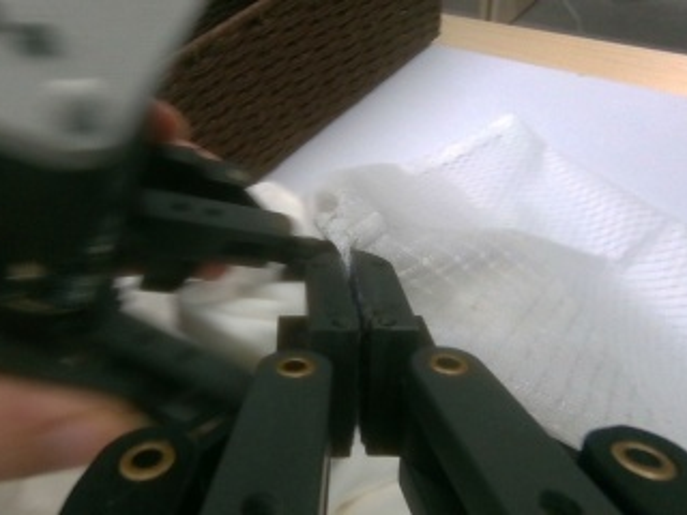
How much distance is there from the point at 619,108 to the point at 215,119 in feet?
0.968

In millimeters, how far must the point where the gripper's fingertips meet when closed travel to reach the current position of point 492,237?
190

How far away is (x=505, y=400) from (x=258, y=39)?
306 millimetres

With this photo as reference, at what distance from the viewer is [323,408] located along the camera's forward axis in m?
0.061

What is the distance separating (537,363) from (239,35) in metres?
0.259

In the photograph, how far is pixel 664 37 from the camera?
1493 millimetres

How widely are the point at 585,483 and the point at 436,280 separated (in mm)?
203

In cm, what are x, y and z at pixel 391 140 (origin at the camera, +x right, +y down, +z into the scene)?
(3.8, -9.4, 38.0)

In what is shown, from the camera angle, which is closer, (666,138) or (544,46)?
(666,138)

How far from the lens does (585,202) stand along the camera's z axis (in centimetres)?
31.1

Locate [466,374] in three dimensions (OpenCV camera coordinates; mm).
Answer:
(18, 17, 69)

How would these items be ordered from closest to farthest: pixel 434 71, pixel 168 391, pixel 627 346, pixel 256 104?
pixel 168 391, pixel 627 346, pixel 256 104, pixel 434 71

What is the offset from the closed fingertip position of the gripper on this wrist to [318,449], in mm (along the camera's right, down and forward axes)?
(-2, 16, -58)

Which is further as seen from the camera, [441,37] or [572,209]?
[441,37]

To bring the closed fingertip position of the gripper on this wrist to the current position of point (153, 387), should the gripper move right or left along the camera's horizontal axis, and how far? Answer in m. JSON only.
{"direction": "left", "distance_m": 0.044}

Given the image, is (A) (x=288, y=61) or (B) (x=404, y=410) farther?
(A) (x=288, y=61)

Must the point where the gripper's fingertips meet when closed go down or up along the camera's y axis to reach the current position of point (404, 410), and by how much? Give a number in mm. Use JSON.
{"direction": "down", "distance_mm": 18}

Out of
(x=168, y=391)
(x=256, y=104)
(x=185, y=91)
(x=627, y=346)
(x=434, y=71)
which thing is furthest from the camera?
(x=434, y=71)

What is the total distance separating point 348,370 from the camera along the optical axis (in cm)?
7.8

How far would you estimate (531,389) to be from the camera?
0.226m

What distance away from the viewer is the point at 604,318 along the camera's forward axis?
0.258 m

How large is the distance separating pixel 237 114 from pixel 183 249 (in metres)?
0.214

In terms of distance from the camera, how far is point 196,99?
29.2cm

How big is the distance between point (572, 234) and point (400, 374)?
0.837ft

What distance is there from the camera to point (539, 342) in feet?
0.789

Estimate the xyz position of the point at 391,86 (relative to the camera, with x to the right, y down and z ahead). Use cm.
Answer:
(4.3, -15.6, 43.0)

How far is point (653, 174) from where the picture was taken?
1.039 feet
